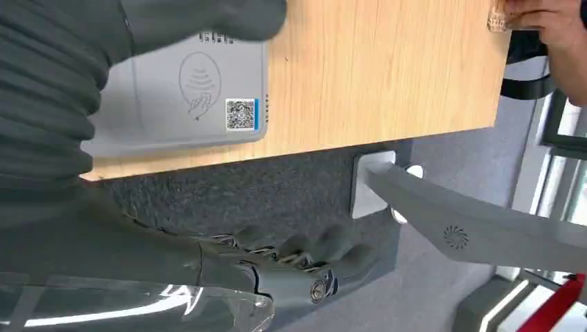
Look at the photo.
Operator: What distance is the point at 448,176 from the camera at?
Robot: Roughly 200.3 centimeters
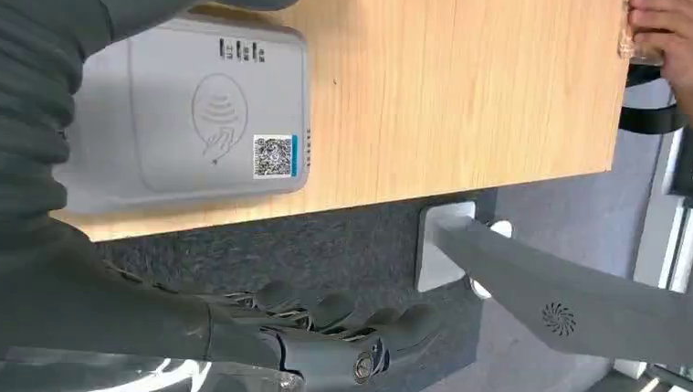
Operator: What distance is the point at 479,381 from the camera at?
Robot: Roughly 195.1 centimeters
